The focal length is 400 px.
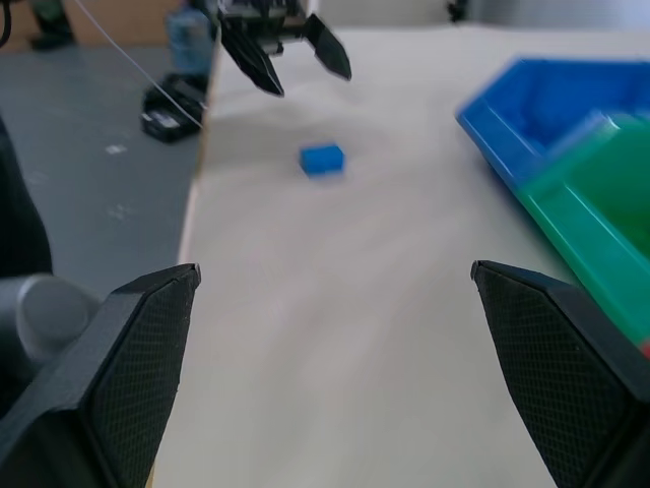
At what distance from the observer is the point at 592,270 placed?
213mm

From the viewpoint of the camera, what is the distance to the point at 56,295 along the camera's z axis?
35.0 centimetres

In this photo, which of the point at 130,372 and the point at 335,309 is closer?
the point at 130,372

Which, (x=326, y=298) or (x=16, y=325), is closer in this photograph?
(x=326, y=298)

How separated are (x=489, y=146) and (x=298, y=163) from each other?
0.497 ft

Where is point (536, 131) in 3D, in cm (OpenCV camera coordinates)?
(19.2, -9.8, 35.3)

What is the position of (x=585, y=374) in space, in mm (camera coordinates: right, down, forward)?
(42, 21, 63)

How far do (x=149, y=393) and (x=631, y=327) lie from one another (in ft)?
0.697

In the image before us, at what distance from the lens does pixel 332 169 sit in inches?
12.52

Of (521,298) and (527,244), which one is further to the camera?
(527,244)

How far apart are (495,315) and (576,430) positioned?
0.032 m

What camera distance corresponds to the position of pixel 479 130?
32.0 cm

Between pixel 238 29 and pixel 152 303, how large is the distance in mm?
302

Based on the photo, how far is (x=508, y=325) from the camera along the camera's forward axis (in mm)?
86

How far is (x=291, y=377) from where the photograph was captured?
190mm

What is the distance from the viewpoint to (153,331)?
73 millimetres

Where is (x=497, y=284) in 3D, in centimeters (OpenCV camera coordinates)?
(4.1, 0.9, 9.2)

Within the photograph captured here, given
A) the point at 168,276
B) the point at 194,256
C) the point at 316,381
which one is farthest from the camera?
the point at 194,256

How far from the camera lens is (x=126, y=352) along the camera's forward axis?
0.206ft

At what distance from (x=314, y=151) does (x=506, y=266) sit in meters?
0.237

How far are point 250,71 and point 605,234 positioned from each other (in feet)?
0.888

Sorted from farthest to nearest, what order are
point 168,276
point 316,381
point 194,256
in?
point 194,256 > point 316,381 > point 168,276

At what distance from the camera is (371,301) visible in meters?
0.228
